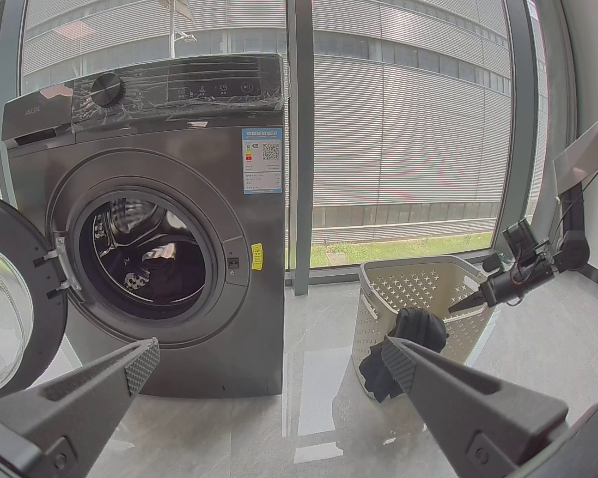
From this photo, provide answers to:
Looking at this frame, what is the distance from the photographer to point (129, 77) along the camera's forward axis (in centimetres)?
28.5

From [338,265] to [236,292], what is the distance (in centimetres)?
87.8

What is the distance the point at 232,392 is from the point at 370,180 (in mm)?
1023

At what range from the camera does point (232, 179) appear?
391 millimetres

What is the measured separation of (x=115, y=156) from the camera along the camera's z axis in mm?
329

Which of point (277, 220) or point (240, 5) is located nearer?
point (277, 220)

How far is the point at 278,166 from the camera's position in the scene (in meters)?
0.398

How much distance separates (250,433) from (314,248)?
844mm

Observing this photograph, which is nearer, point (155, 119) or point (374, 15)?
point (155, 119)

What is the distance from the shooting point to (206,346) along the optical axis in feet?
1.710

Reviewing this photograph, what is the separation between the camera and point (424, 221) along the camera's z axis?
4.261 ft

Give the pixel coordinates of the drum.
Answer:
(145,263)

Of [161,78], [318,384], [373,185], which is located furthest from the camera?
[373,185]

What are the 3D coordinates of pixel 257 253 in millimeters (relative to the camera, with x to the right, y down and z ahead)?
(-79, 29, 455)

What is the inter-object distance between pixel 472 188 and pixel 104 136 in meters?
1.700

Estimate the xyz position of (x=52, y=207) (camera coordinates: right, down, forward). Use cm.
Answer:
(-49.3, -5.5, 33.2)

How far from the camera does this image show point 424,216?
1283mm

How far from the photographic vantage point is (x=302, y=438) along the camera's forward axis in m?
0.540
